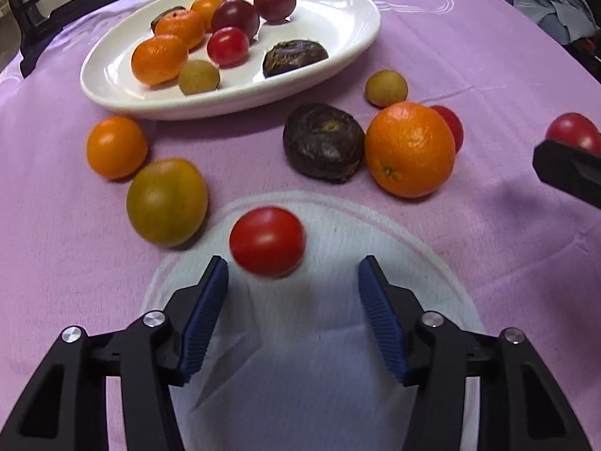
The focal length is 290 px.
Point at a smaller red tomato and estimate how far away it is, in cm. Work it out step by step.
Pixel: (267, 241)
Endpoints: (229, 241), (305, 241)
Span in pixels = 305 - 229 = 76 px
Physical span ≈ 3.1 cm
Distance from the camera = focal length · physical span / span in pixels = 290 · 3.1 / 76 = 11.8 cm
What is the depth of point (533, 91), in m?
0.185
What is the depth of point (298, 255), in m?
0.115
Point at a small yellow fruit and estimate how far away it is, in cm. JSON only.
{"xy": [386, 89], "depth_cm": 16.7}
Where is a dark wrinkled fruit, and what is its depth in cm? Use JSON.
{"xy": [324, 148], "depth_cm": 13.6}
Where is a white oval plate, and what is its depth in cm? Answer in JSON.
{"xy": [335, 15], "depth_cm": 23.7}
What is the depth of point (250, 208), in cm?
14.2
